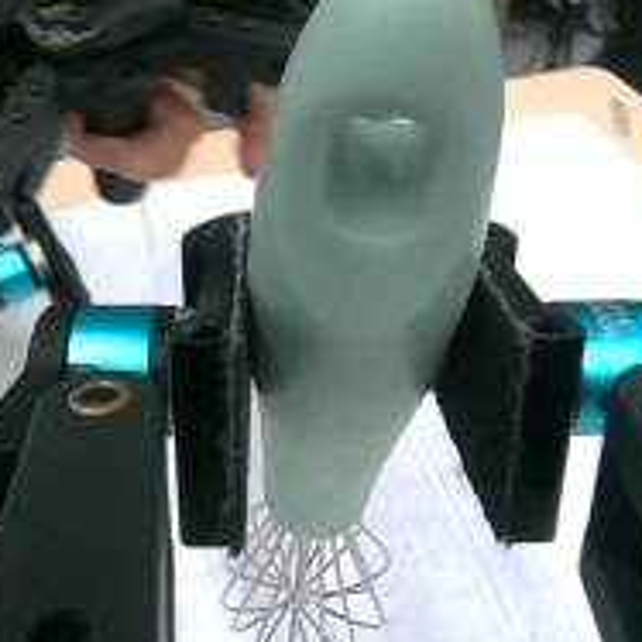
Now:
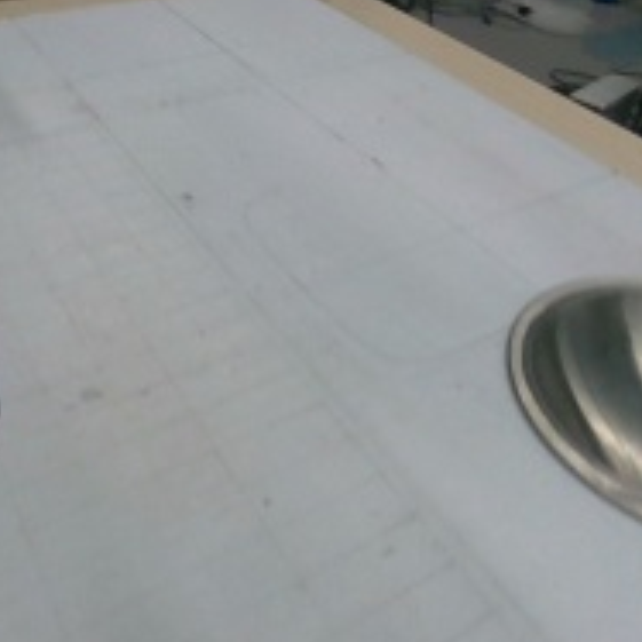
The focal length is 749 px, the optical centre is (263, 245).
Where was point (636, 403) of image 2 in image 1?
out of view
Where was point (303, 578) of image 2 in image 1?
out of view
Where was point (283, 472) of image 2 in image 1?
out of view
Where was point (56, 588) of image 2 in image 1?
out of view
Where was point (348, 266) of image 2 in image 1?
hidden
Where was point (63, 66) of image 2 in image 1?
hidden
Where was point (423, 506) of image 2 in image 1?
out of view
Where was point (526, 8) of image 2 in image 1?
out of view
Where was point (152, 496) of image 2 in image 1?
out of view
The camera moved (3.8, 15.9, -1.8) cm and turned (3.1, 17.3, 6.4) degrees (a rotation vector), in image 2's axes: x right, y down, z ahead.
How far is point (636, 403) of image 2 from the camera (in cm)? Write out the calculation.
Match in image 1: out of view, so can't triangulate
Estimated depth: about 30.1 cm
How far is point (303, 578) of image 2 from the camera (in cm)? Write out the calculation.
Match in image 1: out of view, so can't triangulate
Estimated depth: about 24.2 cm
